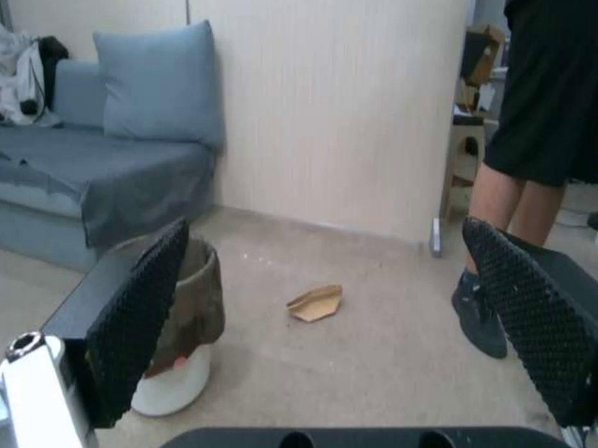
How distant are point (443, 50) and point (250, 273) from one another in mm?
1098

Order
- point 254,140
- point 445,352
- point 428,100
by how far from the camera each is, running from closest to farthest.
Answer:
point 445,352
point 428,100
point 254,140

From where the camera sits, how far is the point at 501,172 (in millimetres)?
896

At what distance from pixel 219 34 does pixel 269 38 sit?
277 mm

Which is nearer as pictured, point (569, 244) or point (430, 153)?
point (430, 153)

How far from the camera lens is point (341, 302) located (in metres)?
1.13

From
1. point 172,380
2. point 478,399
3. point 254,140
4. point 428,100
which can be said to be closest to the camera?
point 172,380

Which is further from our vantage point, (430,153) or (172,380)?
(430,153)

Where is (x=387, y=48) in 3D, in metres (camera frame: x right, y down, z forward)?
(0.401, -0.599, 1.415)

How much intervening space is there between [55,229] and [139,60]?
77.6 centimetres

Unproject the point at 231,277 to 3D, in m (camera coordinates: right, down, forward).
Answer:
(-0.262, 0.155, 1.224)

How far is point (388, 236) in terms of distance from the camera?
164.3cm

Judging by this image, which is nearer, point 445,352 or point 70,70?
point 445,352

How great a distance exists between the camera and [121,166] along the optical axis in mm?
1232

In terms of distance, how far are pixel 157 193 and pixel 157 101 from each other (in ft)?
1.51

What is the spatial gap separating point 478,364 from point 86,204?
1.30 m

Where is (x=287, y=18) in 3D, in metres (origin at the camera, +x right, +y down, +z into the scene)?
(-0.055, -0.742, 1.496)

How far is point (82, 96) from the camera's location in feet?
5.85

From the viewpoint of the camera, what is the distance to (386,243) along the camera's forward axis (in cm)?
159.0

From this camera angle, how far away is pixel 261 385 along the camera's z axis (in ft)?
2.61

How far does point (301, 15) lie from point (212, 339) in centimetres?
123.6

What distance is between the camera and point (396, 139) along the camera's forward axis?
4.947 ft

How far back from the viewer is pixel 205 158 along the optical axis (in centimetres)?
170.3
